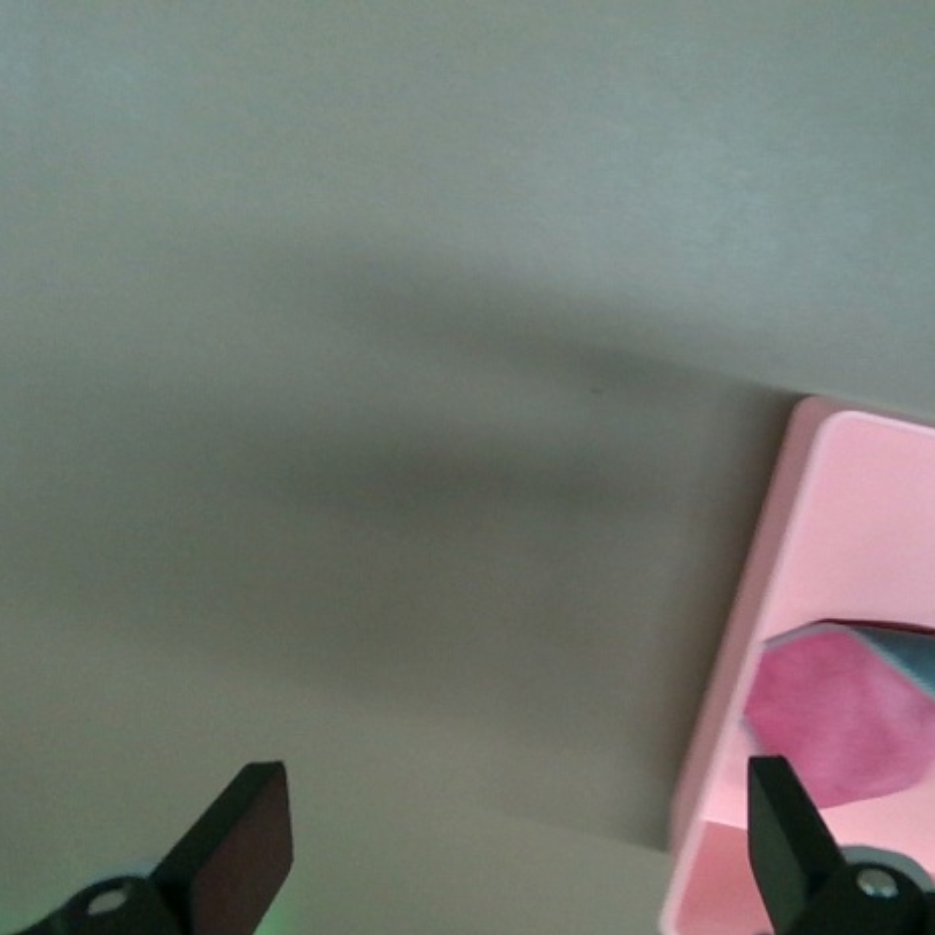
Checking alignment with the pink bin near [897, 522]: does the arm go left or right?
Right
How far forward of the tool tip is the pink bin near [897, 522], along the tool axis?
30.4 centimetres
